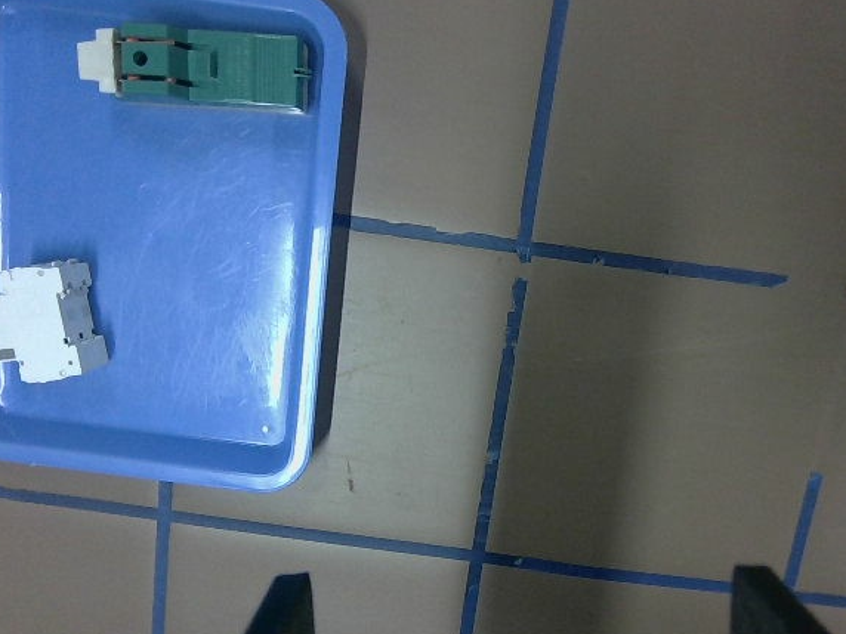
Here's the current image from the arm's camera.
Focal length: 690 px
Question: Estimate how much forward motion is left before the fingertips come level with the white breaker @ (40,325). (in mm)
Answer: 301

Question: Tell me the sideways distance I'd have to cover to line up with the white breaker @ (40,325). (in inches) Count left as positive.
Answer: +11.7

